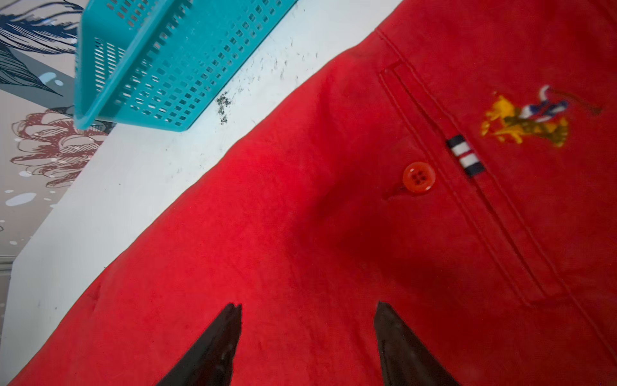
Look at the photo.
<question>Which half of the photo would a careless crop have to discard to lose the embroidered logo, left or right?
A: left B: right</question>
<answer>B</answer>
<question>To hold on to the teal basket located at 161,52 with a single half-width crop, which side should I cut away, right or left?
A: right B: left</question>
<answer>A</answer>
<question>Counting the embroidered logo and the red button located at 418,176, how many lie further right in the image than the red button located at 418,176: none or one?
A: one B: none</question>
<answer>A</answer>
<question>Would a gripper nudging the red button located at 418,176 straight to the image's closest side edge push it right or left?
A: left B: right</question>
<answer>B</answer>
